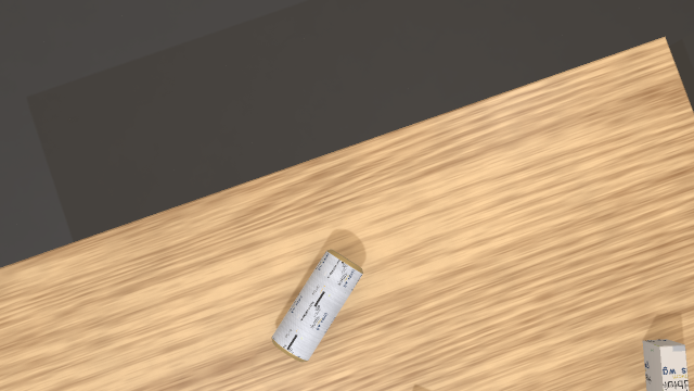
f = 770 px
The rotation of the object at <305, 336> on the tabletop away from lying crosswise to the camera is 58°.
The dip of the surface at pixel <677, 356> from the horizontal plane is 0°.
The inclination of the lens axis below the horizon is 87°.
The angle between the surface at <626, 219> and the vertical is 90°.
